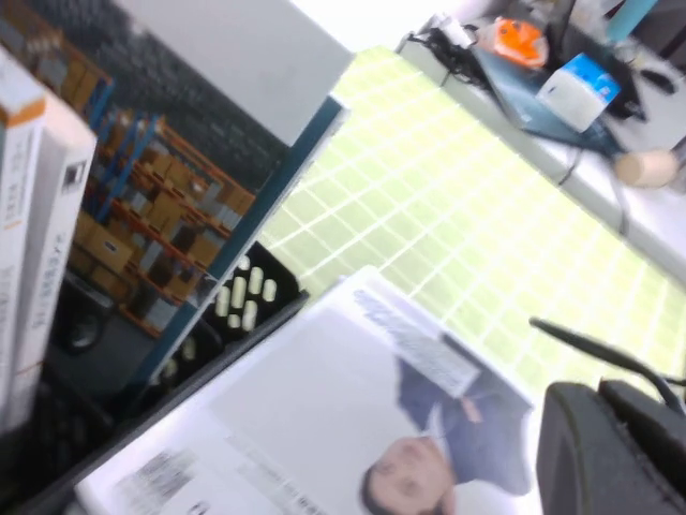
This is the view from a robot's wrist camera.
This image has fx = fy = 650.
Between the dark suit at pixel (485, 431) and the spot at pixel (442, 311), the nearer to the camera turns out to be the dark suit at pixel (485, 431).
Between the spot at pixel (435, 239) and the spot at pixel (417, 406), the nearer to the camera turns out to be the spot at pixel (417, 406).
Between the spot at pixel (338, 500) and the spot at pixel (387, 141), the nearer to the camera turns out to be the spot at pixel (338, 500).
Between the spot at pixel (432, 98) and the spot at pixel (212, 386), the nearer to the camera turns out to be the spot at pixel (212, 386).
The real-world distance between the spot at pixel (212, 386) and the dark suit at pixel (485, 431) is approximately twenty centimetres.
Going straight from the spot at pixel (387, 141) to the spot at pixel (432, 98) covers nineteen centimetres.
